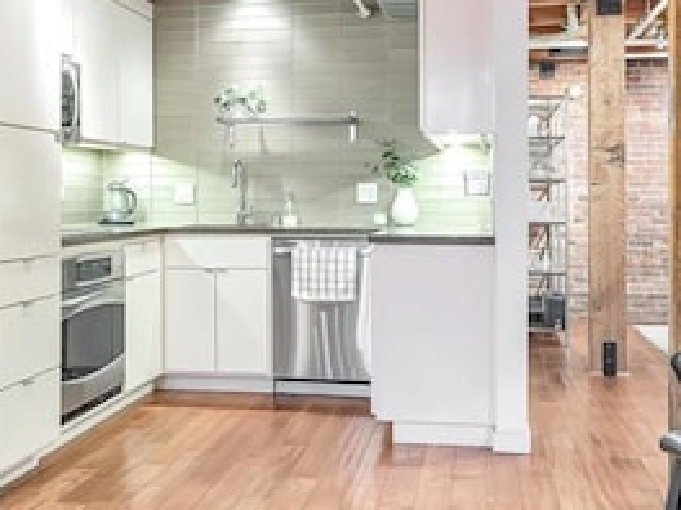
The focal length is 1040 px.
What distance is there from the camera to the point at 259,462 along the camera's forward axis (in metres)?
4.63

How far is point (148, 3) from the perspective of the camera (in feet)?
22.1

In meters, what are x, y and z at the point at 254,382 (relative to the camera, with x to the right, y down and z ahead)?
(-0.53, 0.76, 6.28)

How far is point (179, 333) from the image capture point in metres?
6.18

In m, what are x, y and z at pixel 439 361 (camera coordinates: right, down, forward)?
(0.45, 0.50, 4.99)

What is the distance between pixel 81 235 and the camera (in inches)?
190

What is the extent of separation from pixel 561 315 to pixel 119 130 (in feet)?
13.1

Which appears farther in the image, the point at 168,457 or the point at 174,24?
the point at 174,24

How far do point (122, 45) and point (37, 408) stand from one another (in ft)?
9.28

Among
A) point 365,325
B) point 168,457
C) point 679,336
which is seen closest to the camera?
point 679,336

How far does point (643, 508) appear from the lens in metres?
4.09

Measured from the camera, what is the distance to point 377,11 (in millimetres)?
6870

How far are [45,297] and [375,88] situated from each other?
3215mm

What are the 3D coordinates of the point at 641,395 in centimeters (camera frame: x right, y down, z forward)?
(172, 81, 634)

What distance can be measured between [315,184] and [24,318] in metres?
3.12

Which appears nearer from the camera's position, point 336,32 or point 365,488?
point 365,488

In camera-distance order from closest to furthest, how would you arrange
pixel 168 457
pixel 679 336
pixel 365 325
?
1. pixel 679 336
2. pixel 168 457
3. pixel 365 325

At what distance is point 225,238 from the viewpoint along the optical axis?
6084 mm

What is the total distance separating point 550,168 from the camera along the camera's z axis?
28.6 ft

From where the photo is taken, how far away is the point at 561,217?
8424 mm

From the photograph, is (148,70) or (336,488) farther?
(148,70)

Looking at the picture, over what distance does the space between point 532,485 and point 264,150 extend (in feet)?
10.7

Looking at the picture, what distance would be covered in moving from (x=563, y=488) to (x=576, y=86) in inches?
250
